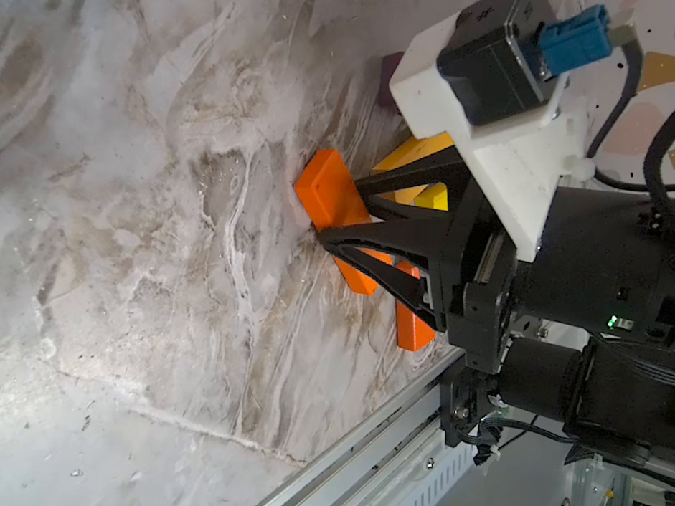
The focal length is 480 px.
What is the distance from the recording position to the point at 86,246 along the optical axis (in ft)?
0.585

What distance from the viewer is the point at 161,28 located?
0.643 feet

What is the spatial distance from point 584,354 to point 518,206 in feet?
1.030

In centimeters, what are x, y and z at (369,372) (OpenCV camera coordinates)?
(1.9, 8.0, 35.3)

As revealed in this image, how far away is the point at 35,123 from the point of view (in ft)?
0.519

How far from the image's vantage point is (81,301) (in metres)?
0.178

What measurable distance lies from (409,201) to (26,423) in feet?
0.790

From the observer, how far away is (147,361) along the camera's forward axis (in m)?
0.206

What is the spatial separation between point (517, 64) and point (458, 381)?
0.316 metres

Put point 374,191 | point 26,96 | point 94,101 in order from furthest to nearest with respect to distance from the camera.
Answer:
point 374,191 > point 94,101 > point 26,96

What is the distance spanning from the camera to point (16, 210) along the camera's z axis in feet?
0.510

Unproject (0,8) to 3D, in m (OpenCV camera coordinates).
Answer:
(-0.114, -0.079, 0.146)

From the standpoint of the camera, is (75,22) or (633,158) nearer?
(75,22)

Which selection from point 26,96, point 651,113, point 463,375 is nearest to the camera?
point 26,96

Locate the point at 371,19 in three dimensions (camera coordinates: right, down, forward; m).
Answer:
(0.016, -0.130, 0.310)

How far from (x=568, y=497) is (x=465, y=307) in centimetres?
73.9

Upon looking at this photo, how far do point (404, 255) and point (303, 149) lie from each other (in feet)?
0.259

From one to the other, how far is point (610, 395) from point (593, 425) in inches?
1.08

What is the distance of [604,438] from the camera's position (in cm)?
45.0

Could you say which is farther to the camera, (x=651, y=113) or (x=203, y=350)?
(x=651, y=113)

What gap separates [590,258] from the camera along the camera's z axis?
0.225 m

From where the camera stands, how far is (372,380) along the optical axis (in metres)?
0.358

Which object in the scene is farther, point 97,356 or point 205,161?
point 205,161
